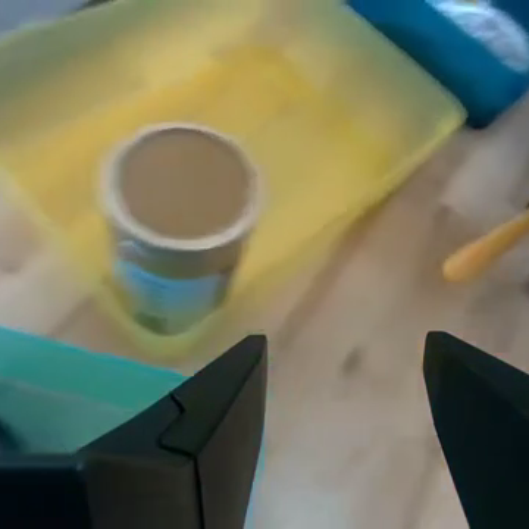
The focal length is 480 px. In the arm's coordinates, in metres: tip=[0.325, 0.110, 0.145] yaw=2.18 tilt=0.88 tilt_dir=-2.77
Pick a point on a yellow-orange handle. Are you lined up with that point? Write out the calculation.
Yellow-orange handle: at (473, 257)
Spot straight below the gripper: (241, 449)
Gap right in the picture ≈ 0.150 m
Gap up in the picture ≈ 0.127 m
Picture right, in the arm's axes = (cos(yaw), sin(yaw)) = (cos(2.18), sin(2.18)) = (-0.572, 0.820)
Picture up, in the arm's axes = (-sin(yaw), cos(yaw)) = (-0.820, -0.572)
Move = gap right × picture right + gap up × picture up = 0.150 × (-0.572, 0.820) + 0.127 × (-0.820, -0.572) = (-0.190, 0.050) m
Goal = tip + move = (0.325, 0.110) + (-0.190, 0.050) = (0.135, 0.160) m
Length of the move = √((-0.190)² + 0.050²) = 0.196 m
Lined up (within 0.02 m)? 0.196 ≥ 0.02, so no
